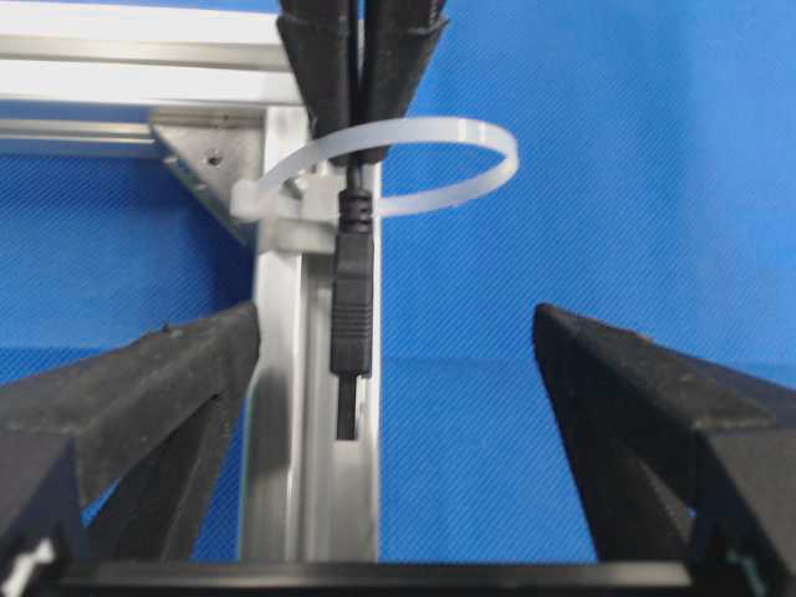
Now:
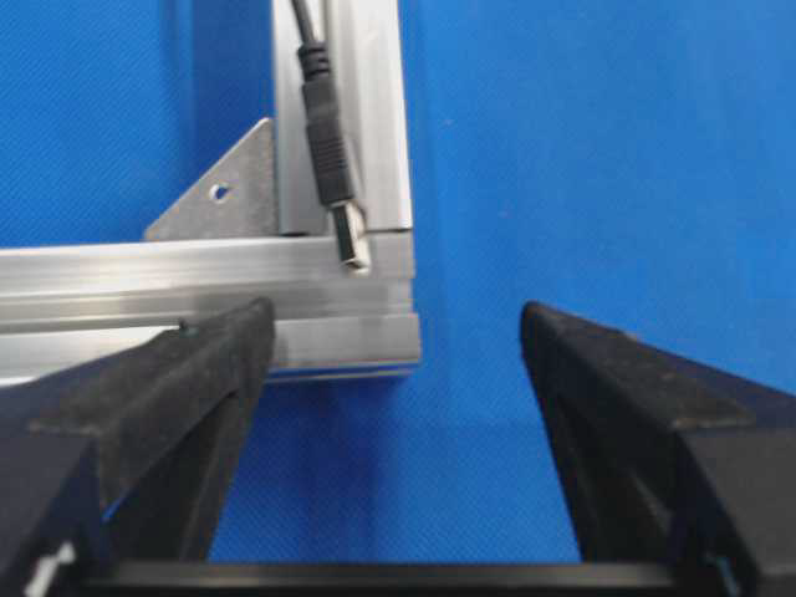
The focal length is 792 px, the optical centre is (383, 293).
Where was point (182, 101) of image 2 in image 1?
out of view
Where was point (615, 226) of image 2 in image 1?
out of view
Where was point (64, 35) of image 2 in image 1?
out of view
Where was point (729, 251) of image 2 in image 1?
out of view
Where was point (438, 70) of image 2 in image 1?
out of view
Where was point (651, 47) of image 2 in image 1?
out of view
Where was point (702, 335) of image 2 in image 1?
out of view
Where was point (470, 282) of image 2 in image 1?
out of view
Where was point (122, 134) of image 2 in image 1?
out of view
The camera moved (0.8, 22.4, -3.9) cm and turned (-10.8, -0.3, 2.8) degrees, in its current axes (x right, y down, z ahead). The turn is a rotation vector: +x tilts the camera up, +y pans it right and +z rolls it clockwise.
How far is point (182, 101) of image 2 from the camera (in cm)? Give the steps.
In image 1: out of view, so can't triangulate
Estimated depth ~ 20.4 cm
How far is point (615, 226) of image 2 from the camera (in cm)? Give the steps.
In image 1: out of view, so can't triangulate
Estimated depth ~ 20.8 cm
